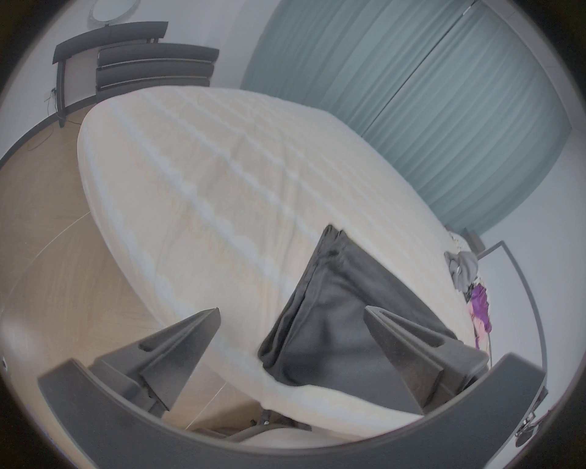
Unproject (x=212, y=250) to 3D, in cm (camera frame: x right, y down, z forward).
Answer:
(-6.9, 1.4, 12.9)

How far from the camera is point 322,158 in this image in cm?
35.4

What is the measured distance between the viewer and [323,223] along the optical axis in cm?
22.1

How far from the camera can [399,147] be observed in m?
1.187

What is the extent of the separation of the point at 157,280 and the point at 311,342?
13.7 cm

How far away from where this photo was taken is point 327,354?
4.84 inches

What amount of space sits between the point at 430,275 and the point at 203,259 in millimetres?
502

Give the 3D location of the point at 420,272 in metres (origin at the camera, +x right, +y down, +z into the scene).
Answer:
(0.301, 0.090, 0.304)

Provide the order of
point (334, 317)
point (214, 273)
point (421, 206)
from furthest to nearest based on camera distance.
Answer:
point (421, 206)
point (334, 317)
point (214, 273)

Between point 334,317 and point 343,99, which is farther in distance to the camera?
point 343,99

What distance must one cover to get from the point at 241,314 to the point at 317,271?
0.089 meters

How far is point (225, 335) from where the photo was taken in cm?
10.2

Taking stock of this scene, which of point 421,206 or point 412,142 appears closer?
point 421,206

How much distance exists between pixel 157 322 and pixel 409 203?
0.831 m

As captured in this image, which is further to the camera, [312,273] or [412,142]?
[412,142]

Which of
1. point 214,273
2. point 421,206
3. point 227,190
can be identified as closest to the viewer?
point 214,273

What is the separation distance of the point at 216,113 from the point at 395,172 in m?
1.097

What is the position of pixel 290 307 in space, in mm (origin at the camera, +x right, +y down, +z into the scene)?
(-2, 65, 134)

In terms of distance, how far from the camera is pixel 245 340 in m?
0.106

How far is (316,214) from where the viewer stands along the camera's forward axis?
223 mm

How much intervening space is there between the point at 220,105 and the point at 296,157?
232 mm

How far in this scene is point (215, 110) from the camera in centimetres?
26.1

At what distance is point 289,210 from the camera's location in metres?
0.202
